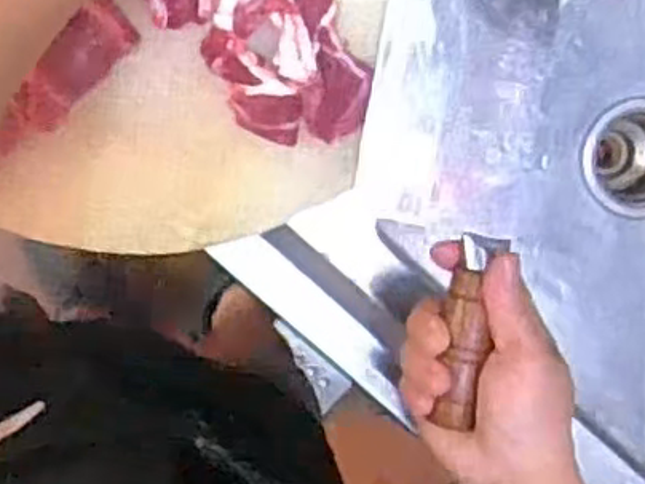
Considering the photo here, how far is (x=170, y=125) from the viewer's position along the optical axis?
0.522m

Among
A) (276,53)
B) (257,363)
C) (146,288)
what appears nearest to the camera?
(276,53)

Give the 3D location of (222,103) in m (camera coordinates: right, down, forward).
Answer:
(-0.053, -0.075, 0.521)

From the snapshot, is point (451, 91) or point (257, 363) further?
point (257, 363)

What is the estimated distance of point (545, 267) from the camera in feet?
3.008

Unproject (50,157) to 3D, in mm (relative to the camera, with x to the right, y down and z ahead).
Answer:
(-144, -45, 507)

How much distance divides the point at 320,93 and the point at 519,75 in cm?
11.0

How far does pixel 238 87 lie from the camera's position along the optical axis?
51.9 cm

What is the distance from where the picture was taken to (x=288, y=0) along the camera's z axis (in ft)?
1.658

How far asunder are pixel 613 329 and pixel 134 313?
54.6cm

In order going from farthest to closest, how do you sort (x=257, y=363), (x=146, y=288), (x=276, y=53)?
(x=146, y=288), (x=257, y=363), (x=276, y=53)

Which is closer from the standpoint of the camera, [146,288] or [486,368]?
[486,368]

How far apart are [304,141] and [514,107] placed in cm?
11.5

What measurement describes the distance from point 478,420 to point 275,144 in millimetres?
184

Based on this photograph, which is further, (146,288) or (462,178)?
(146,288)

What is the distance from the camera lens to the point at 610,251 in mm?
931

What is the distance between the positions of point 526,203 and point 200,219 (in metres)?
0.444

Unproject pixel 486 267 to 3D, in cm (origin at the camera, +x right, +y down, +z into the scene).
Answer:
(8.7, 1.4, 53.8)

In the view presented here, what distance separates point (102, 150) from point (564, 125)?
51.6 cm

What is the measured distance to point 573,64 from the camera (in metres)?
0.906

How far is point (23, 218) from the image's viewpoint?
50.4 cm

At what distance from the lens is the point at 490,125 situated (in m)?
0.540

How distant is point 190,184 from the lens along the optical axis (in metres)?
0.525
